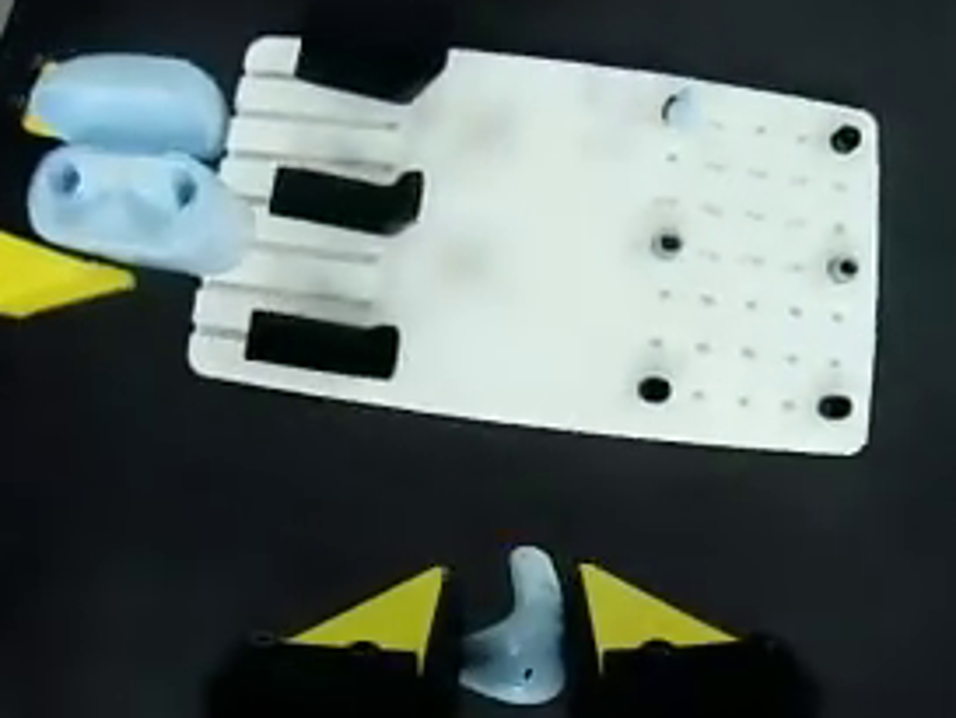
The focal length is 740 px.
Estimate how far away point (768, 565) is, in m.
0.298
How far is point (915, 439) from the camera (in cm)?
30.5
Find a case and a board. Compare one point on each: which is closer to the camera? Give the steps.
Case: at (145, 176), depth ≈ 14.0 cm
Board: at (758, 243), depth ≈ 30.8 cm
Depths: 14.0 < 30.8
Closer: case
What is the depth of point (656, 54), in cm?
32.7
